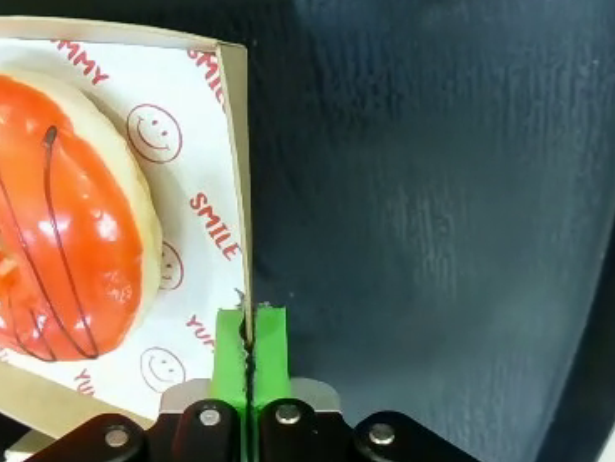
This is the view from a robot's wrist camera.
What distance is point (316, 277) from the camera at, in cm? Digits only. 21.4
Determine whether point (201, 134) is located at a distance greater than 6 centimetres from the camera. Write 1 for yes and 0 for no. 1
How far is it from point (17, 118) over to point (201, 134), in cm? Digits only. 4.2
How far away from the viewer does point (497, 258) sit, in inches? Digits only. 8.2
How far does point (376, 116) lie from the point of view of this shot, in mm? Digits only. 180
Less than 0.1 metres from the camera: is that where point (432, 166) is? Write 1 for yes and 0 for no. 0
